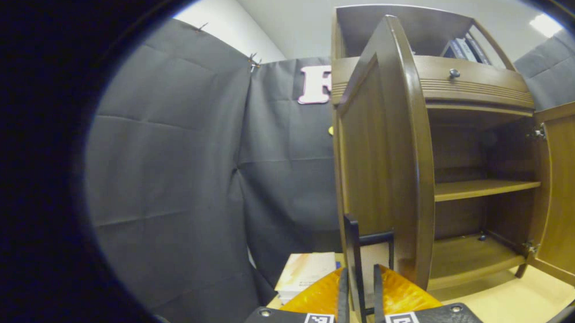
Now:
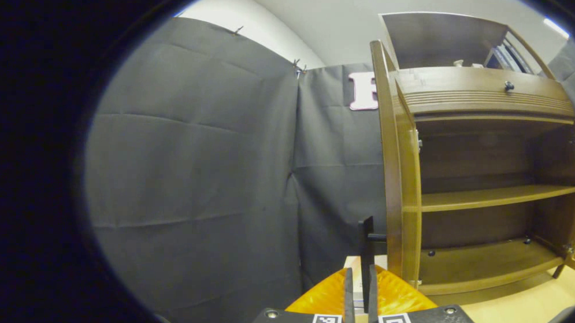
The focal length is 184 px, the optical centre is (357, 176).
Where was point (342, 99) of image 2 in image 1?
[292, 93]
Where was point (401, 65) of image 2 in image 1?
[350, 54]
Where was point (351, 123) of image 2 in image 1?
[298, 118]
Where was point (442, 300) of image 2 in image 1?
hidden
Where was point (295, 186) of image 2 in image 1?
[240, 182]
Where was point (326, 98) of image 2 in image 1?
[275, 92]
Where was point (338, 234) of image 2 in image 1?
[286, 232]
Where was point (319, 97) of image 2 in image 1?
[268, 91]
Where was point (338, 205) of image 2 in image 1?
[283, 202]
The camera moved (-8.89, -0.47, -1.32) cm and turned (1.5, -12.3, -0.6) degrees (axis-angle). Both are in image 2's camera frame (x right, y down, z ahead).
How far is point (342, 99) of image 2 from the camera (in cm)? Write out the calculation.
Match in image 1: (292, 93)
Lens distortion: too large to triangulate
Depth by eye ≈ 111.9 cm
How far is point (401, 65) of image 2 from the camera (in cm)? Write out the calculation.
Match in image 1: (350, 54)
Lens distortion: too large to triangulate
Depth by eye ≈ 79.1 cm
